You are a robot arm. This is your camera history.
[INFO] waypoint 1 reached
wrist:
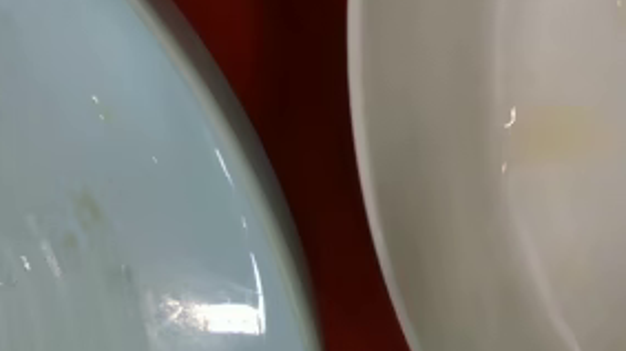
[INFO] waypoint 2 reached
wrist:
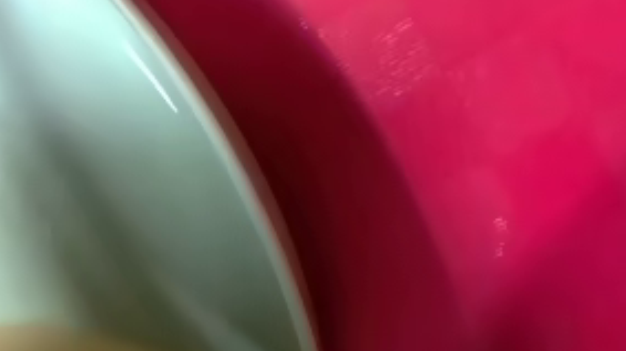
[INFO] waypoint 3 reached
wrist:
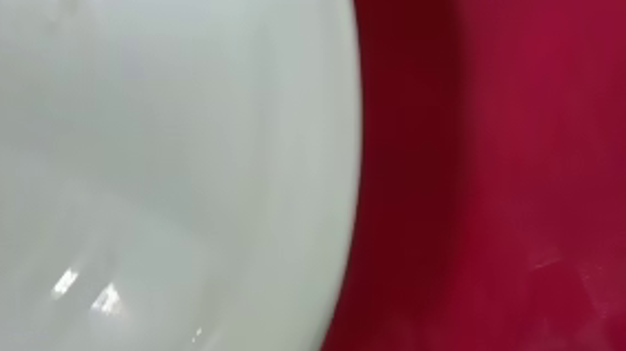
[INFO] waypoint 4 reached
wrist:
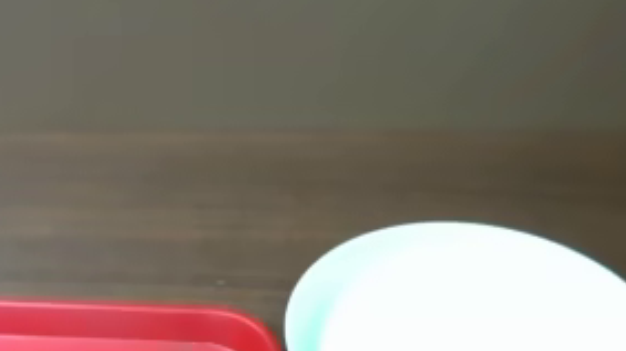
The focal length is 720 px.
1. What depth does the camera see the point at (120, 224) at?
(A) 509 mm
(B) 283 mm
(A) 509 mm
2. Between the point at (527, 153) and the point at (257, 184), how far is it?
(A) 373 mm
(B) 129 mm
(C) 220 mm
(C) 220 mm
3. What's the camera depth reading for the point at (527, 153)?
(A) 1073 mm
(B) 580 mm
(B) 580 mm
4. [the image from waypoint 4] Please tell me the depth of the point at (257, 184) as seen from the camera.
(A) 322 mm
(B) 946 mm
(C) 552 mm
(C) 552 mm
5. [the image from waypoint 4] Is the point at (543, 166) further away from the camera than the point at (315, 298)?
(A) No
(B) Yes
(B) Yes
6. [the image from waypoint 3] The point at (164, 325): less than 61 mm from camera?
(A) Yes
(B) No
(B) No
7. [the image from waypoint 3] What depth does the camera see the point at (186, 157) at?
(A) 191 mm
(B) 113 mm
(B) 113 mm
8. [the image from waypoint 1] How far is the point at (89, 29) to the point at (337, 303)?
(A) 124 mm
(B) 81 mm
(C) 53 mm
(C) 53 mm
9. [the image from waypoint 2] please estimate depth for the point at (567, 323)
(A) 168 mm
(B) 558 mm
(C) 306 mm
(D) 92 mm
(D) 92 mm
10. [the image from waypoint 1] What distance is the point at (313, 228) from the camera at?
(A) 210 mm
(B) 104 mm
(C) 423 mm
(B) 104 mm
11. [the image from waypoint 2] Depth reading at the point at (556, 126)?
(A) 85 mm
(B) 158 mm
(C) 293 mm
(A) 85 mm
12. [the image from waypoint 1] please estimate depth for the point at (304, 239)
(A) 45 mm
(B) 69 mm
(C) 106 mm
(C) 106 mm
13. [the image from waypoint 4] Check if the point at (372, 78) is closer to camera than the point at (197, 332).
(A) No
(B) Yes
(A) No
